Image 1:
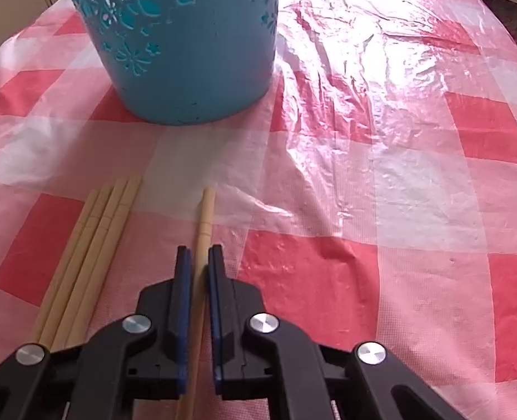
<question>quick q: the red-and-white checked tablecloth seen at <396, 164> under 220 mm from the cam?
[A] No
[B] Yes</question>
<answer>[B]</answer>
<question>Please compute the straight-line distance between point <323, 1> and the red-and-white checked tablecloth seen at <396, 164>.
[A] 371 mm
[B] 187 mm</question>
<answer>[B]</answer>
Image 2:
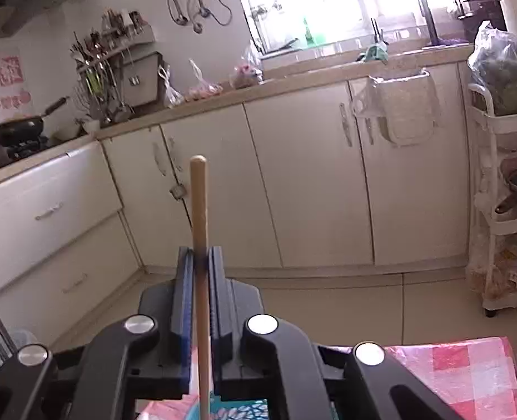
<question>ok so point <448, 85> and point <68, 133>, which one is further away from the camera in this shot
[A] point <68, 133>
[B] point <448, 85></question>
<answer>[A]</answer>
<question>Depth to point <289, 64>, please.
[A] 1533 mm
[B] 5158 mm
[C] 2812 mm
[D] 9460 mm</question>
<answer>[A]</answer>
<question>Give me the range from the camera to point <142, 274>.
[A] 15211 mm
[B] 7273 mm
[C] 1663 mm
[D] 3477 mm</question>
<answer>[C]</answer>
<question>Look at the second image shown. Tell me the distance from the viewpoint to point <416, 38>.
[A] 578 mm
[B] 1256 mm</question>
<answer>[B]</answer>
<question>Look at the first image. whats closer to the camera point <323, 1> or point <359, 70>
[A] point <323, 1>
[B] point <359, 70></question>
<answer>[B]</answer>
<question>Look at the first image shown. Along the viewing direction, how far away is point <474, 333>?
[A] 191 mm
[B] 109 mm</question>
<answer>[B]</answer>
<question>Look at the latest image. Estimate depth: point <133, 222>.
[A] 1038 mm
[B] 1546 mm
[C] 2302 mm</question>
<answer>[B]</answer>
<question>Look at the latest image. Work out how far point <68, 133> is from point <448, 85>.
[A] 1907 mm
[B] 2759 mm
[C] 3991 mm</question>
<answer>[A]</answer>
